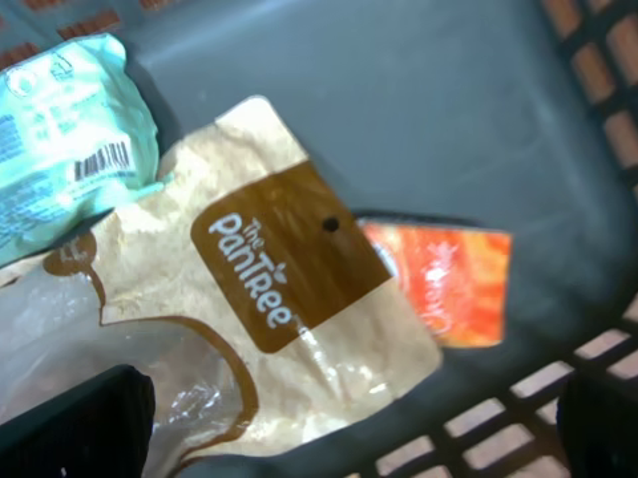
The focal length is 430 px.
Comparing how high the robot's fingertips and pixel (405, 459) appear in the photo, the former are higher.
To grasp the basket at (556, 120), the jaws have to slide right.
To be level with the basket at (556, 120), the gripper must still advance 16.2 centimeters.
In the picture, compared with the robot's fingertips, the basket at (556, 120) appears higher.
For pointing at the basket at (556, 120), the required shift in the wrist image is up.
